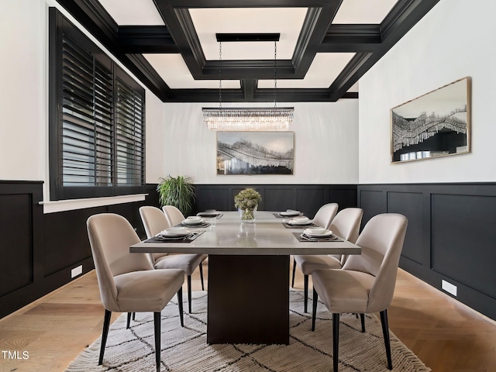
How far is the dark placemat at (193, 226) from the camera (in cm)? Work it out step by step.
Edge pixels: (175, 225), (210, 224)
Physical size: about 28.6 cm
Size in pixels = sqrt((210 - 175)^2 + (225 - 224)^2) = 35 px
Focal length: about 310 px
Distance from the camera = focal length * physical size / size in pixels = 310 * 28.6 / 35 = 253.3 cm
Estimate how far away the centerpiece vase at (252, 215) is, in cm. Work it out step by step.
Edge pixels: (240, 211), (256, 211)
Physical size: about 15.3 cm
Size in pixels = 256 - 240 = 16 px
Distance from the camera = focal length * physical size / size in pixels = 310 * 15.3 / 16 = 296.4 cm
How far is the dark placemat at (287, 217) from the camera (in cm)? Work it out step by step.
Edge pixels: (273, 215), (303, 215)
Physical size: about 31.4 cm
Size in pixels = 303 - 273 = 30 px
Distance from the camera = focal length * physical size / size in pixels = 310 * 31.4 / 30 = 324.5 cm
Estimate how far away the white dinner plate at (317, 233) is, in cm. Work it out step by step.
Edge pixels: (303, 232), (332, 233)
Physical size: about 18.3 cm
Size in pixels = sqrt((332 - 303)^2 + (233 - 232)^2) = 29 px
Distance from the camera = focal length * physical size / size in pixels = 310 * 18.3 / 29 = 195.6 cm
